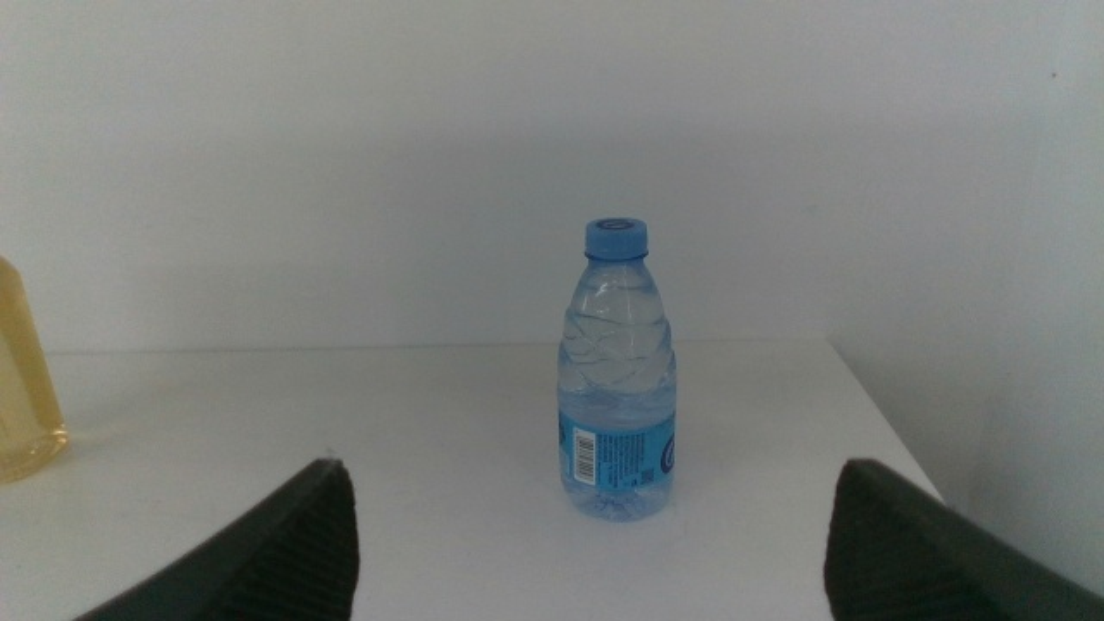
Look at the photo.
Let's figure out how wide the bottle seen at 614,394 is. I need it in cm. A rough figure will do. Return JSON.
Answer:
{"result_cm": 6}
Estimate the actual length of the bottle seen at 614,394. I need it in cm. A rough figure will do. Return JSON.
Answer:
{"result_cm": 16}
